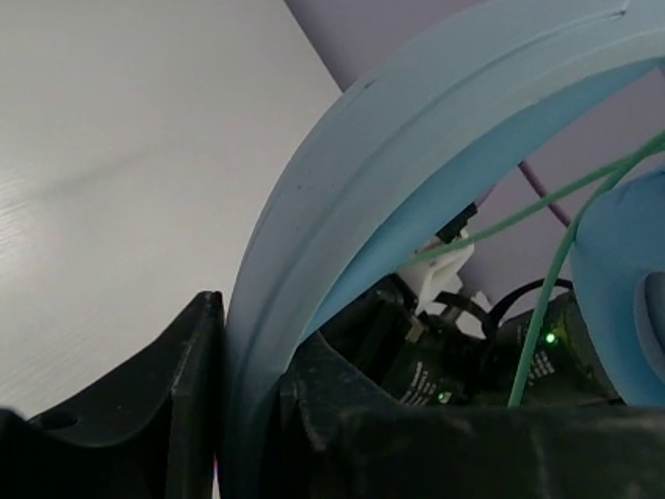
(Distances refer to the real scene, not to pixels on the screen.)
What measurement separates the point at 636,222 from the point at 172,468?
146 mm

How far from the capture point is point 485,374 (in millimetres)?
357

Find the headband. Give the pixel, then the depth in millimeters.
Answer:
(424, 121), 91 millimeters

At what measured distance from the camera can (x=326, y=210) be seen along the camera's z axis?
0.09 metres

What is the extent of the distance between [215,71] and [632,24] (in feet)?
2.02

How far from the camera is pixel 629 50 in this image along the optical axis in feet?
0.31

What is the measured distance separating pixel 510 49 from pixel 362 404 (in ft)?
0.18

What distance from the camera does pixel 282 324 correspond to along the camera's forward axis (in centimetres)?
9.6

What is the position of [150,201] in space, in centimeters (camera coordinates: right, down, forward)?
(-16.3, -4.4, 53.7)

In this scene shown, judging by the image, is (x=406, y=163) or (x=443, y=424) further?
(x=406, y=163)

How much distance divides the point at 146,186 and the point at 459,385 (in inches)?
12.97

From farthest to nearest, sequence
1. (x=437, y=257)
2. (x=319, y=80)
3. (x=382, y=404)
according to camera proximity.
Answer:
(x=319, y=80) → (x=437, y=257) → (x=382, y=404)

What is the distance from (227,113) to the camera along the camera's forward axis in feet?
2.14

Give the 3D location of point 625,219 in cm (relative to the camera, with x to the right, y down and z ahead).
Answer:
(7.9, -0.8, 17.4)

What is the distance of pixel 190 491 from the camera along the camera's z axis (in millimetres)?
82

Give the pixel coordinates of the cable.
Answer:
(565,191)

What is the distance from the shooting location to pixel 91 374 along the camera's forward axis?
44.1 cm

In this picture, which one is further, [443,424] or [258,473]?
[258,473]

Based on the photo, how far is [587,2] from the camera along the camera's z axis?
97 millimetres
